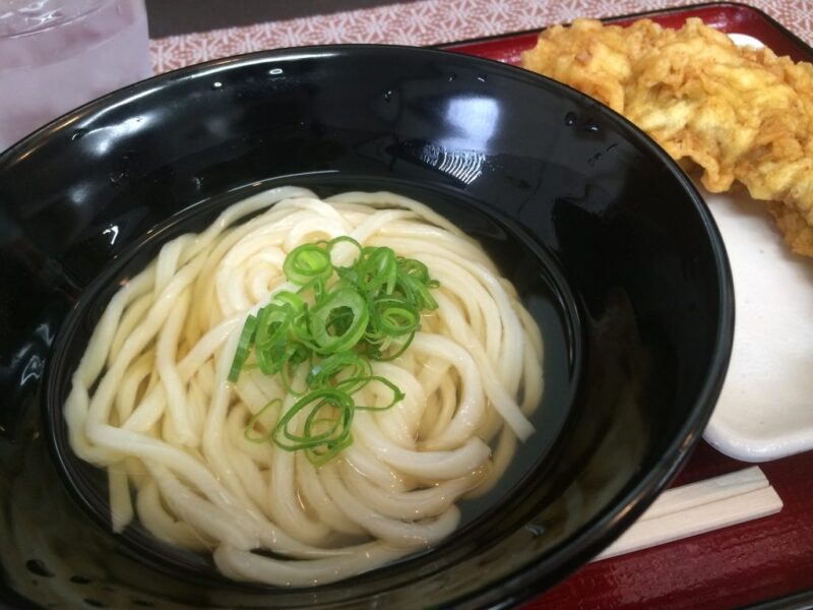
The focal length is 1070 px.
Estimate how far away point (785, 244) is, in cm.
37.5
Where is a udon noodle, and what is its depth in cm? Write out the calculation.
Position in the image: (264, 484)
Edge pixels: (69, 423), (541, 370)
Span in pixels = sqrt((541 - 69)^2 + (423 - 370)^2) = 475 px
Physical span: about 13.3 cm
Distance = focal length * physical span / span in pixels = 1070 * 13.3 / 475 = 30.0 cm
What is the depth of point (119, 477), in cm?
28.4
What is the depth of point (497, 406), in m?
0.30
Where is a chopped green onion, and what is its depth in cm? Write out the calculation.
Position in the image: (332, 339)
Edge pixels: (275, 444), (385, 247)
Span in pixels = sqrt((385 - 275)^2 + (444 - 247)^2) = 226 px
Physical span: about 6.3 cm
Distance = focal length * physical span / span in pixels = 1070 * 6.3 / 226 = 29.8 cm
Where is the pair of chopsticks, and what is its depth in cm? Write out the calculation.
Position in the image: (700, 510)
Edge pixels: (595, 559), (769, 486)
Span in pixels = sqrt((769 - 595)^2 + (559 - 486)^2) = 189 px
Physical span: about 5.2 cm
Distance = focal length * physical span / span in pixels = 1070 * 5.2 / 189 = 29.4 cm
